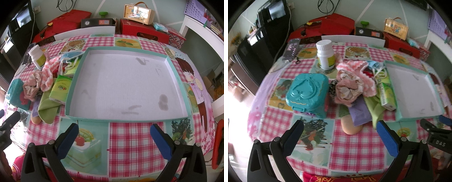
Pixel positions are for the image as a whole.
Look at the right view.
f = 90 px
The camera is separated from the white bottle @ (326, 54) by 25 centimetres.
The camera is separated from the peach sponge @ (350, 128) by 18 centimetres.
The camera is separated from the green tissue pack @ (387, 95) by 18 centimetres.
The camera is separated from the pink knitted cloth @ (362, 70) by 24 centimetres.
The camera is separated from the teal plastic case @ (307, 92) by 14 centimetres.
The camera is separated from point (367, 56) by 34 centimetres.
